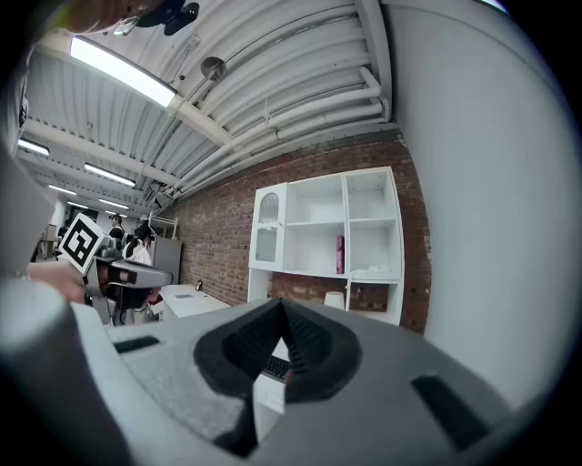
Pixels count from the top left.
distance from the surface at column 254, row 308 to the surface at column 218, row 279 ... 185.0 cm
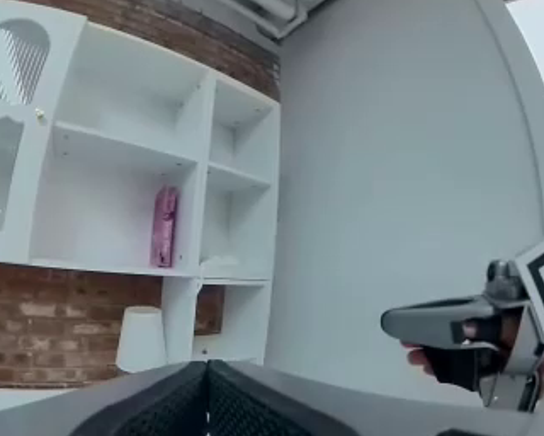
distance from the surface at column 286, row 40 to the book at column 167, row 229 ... 146.4 cm
